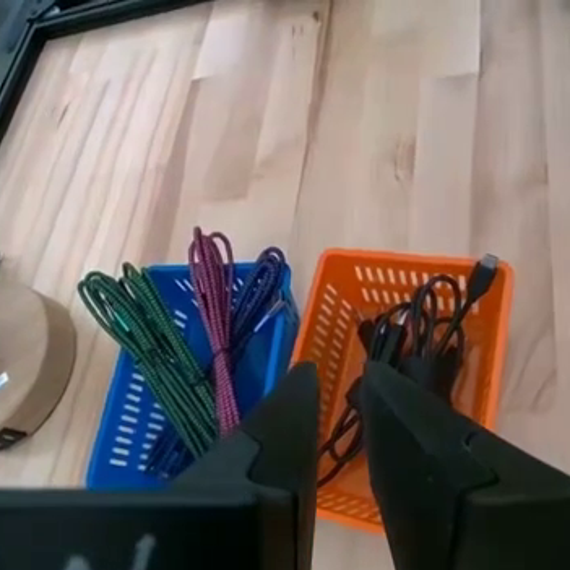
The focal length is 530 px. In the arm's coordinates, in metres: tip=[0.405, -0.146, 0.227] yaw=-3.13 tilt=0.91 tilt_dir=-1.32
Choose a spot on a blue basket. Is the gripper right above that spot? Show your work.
Blue basket: pixel (153, 426)
Going straight down, the gripper lands at: (434, 524)
Error right in the image ≈ -0.178 m
Error up in the image ≈ 0.066 m
Image right, in the arm's axes = (cos(yaw), sin(yaw)) = (cos(-3.13), sin(-3.13)) = (-1.000, -0.012)
Image up, in the arm's axes = (-sin(yaw), cos(yaw)) = (0.012, -1.000)
Move = error right · image right + error up · image up = -0.178 · (-1.000, -0.012) + 0.066 · (0.012, -1.000) = (0.179, -0.064) m
Goal = tip + move = (0.405, -0.146) + (0.179, -0.064) = (0.584, -0.210) m
Distance to move = √(0.179² + (-0.064)²) = 0.190 m
Lined up (within 0.02 m)? 0.190 ≥ 0.02, so no
